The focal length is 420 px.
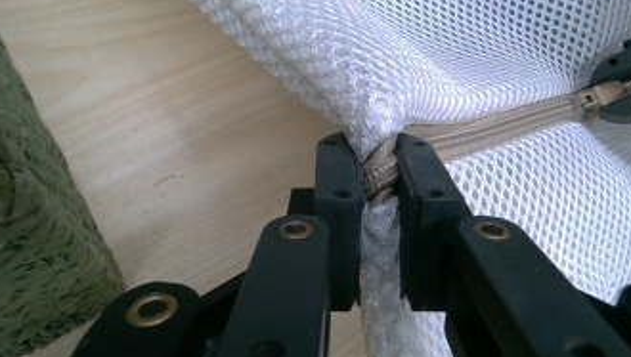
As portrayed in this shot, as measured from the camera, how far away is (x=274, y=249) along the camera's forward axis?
0.069m

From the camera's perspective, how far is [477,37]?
0.193m

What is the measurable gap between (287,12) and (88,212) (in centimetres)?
10.5

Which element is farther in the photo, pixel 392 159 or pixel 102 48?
pixel 102 48

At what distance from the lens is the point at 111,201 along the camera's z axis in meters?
0.168

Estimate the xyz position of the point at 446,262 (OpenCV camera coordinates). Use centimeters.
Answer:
(2.5, 1.6, 7.9)

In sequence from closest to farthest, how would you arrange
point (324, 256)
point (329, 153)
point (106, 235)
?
point (324, 256) → point (329, 153) → point (106, 235)

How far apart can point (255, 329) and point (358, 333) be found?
131 millimetres

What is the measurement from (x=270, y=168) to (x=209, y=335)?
0.409 ft

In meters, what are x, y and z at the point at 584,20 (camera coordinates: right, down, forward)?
(0.131, -0.077, 0.190)

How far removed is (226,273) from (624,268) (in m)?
0.169

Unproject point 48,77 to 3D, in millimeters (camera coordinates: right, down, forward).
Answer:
(-110, -42, 178)

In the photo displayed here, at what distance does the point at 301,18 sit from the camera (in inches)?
4.32

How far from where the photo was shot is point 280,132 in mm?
195

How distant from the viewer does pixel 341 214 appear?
8.1 cm

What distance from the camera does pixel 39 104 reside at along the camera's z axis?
0.174m

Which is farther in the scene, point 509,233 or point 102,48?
point 102,48

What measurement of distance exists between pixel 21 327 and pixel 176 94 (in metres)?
0.105

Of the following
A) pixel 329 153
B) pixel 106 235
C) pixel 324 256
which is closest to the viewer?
pixel 324 256

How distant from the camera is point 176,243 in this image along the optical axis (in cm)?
16.8

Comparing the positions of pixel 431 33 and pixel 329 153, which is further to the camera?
pixel 431 33

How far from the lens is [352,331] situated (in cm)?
17.3

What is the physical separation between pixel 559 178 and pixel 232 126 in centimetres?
14.3
